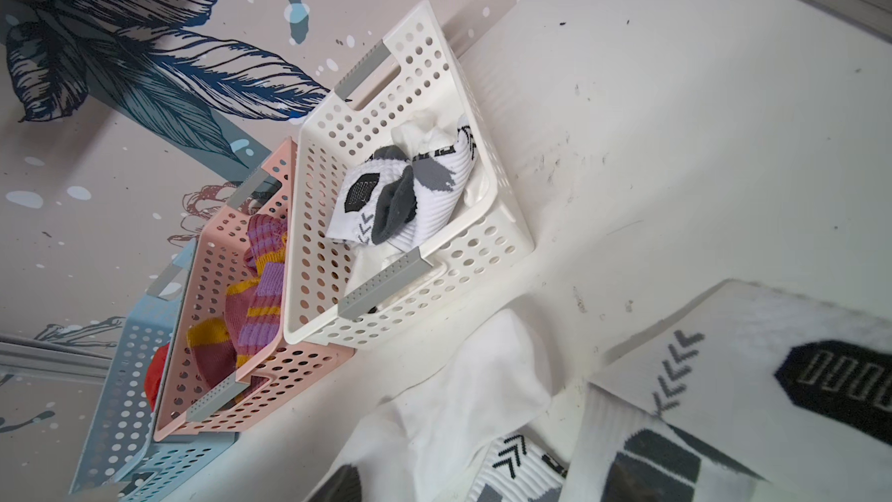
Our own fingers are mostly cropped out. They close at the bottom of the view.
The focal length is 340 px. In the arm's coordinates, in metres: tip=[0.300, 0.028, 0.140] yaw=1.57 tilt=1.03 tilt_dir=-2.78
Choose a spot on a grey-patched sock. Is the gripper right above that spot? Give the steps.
Grey-patched sock: at (590, 460)
Going straight down, the gripper lands at: (584, 479)
Offset right in the picture: about 0.004 m
Offset up in the picture: about 0.009 m
Picture right, in the arm's axes = (cos(yaw), sin(yaw)) = (cos(1.57), sin(1.57)) = (0.001, 1.000)
Picture up, in the arm's axes = (-sin(yaw), cos(yaw)) = (-1.000, 0.001)
Move = offset right * picture right + offset up * picture up = 0.004 * (0.001, 1.000) + 0.009 * (-1.000, 0.001) = (-0.009, 0.004) m
Target = tip + move = (0.300, 0.028) + (-0.009, 0.004) = (0.291, 0.032) m
Length of the move = sqrt((-0.009)^2 + 0.004^2) = 0.010 m
Lined up (within 0.02 m)? 0.010 < 0.02, so yes
